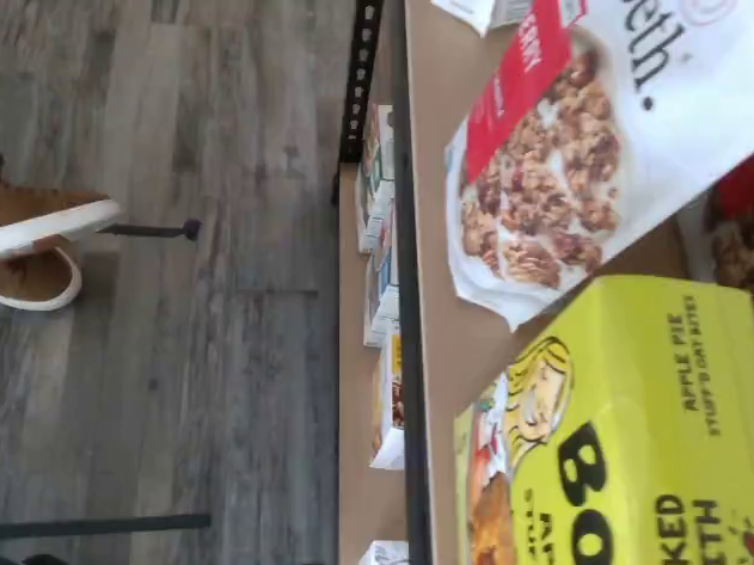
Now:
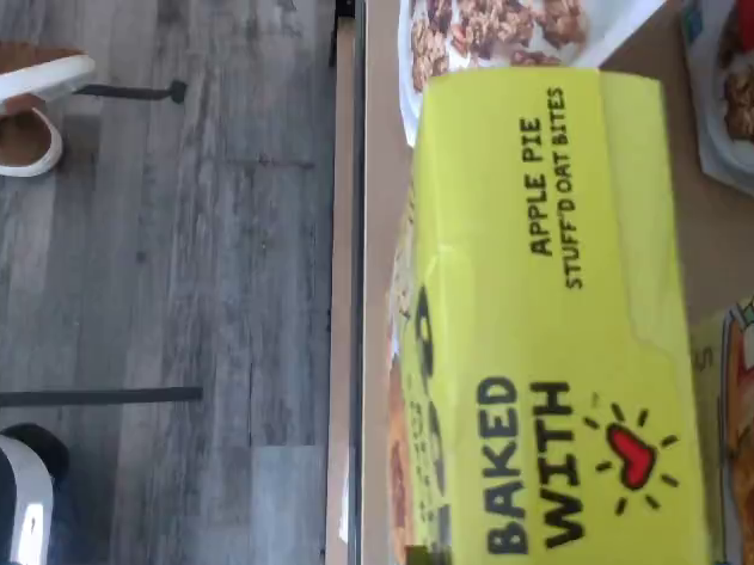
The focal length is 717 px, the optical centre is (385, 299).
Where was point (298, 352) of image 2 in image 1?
[305, 476]
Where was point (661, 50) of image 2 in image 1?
hidden
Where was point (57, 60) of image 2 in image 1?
[86, 204]
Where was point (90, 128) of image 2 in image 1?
[108, 263]
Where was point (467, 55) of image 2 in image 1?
[515, 232]
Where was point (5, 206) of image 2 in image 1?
[23, 339]
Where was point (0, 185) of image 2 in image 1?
[19, 319]
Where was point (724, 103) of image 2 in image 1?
[713, 260]
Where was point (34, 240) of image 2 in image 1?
[50, 371]
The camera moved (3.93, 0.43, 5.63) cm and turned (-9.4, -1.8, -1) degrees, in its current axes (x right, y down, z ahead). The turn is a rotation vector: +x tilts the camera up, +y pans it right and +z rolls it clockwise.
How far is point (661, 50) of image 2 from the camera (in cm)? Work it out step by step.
In image 1: hidden, so can't triangulate
Estimated depth ≈ 33.5 cm
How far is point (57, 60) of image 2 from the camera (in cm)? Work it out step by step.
In image 1: (86, 204)
Lens distortion: small
With the camera's turn undone = (86, 204) rotated by (9.4, 1.8, 1) degrees = (105, 77)
Shift in x = 105 − 57 = 48 px
Pixels from centre = 105 − 385 = -280 px
Depth = (focal length × move right − pixels from centre × move ahead) / shift = (717 × 3.93 − (-280) × 5.63) / 48 = (2817.81 − (-1576.4)) / 48 = 4394.21 / 48 = 91.5 cm
